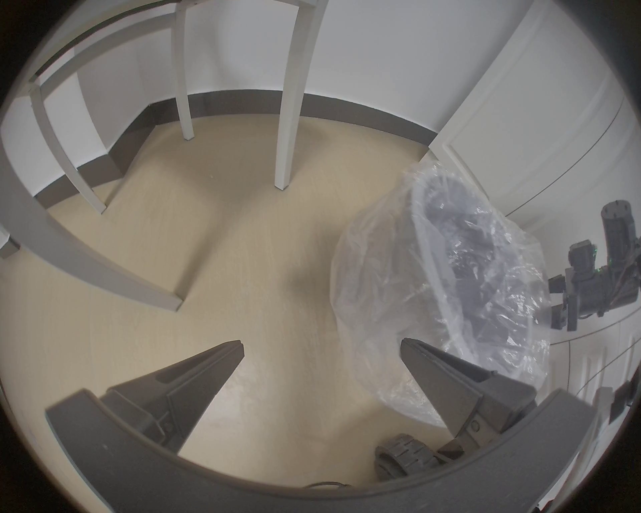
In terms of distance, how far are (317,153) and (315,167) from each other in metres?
0.07

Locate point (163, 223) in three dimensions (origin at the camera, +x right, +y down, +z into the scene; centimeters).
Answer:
(-33.3, -7.2, 28.3)

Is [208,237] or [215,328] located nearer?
[215,328]

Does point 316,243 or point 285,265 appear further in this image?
point 316,243

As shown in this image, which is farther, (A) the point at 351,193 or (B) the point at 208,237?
(A) the point at 351,193

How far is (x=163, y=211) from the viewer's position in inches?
11.47

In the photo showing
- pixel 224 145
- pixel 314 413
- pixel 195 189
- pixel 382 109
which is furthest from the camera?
pixel 382 109

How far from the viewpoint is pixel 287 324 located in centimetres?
28.1

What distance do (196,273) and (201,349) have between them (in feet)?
0.44

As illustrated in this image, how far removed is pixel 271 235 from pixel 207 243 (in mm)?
126

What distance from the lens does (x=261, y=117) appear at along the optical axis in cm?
49.9

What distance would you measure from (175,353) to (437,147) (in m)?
0.96

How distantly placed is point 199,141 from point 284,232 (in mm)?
419

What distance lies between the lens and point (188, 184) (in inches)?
13.00

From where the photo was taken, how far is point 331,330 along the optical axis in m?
0.29

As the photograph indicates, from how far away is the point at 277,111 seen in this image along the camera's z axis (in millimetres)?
520

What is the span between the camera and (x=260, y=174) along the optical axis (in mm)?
390

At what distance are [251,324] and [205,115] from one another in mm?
716

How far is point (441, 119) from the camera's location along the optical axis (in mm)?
607

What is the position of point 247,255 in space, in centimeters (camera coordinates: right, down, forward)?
(-13.7, -0.2, 30.7)

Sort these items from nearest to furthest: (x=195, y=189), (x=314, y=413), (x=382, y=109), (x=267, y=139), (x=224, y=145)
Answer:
(x=314, y=413), (x=195, y=189), (x=224, y=145), (x=267, y=139), (x=382, y=109)

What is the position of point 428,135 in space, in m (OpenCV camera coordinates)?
(0.578, -0.647, 0.705)

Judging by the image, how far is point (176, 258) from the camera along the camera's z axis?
0.880 feet
